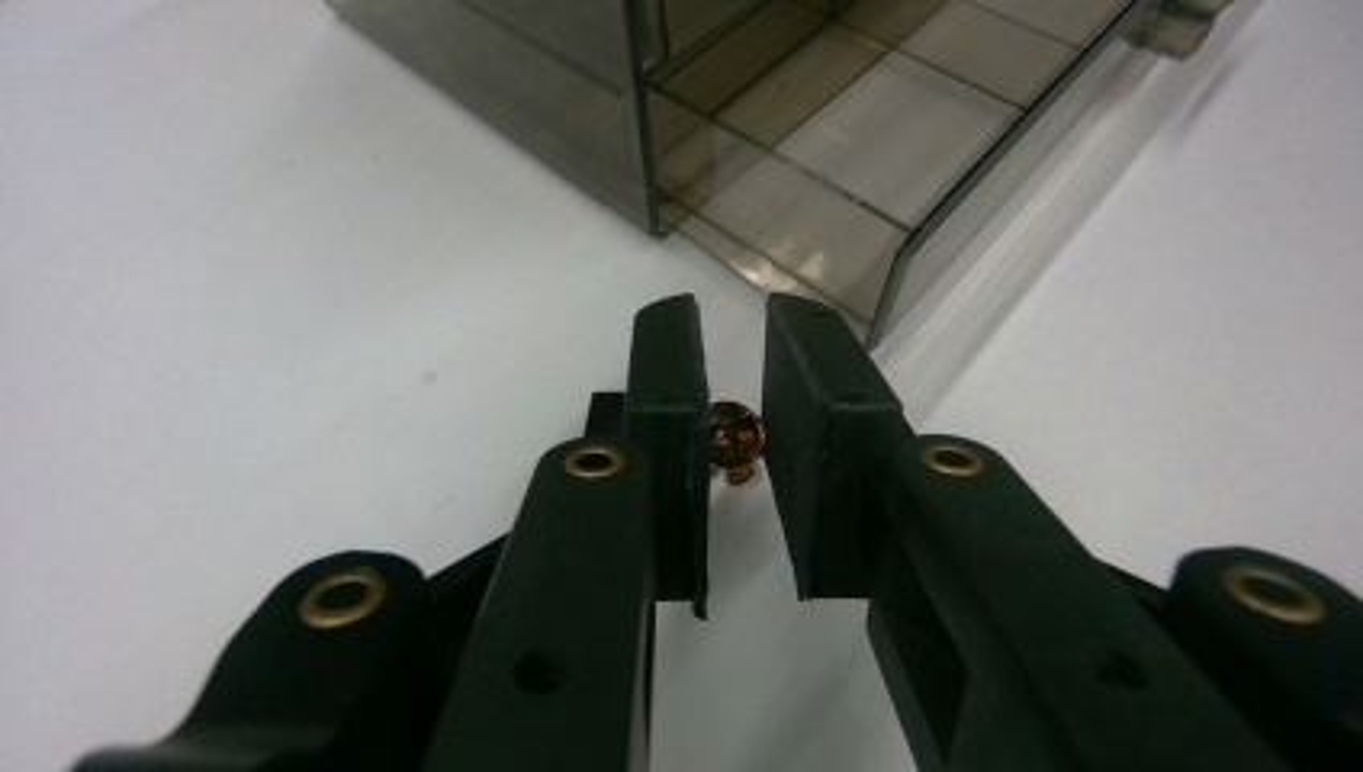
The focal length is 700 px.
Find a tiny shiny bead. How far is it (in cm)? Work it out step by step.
Pixel: (734, 439)
Edges: (737, 403), (737, 484)
Apparent span = 484 - 403 = 81 px
Physical span ~ 1.2 cm
Distance = focal length * physical span / apparent span = 700 * 1.2 / 81 = 10.4 cm
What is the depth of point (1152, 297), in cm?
13.4
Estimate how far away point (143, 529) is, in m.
0.123
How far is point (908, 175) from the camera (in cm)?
15.1
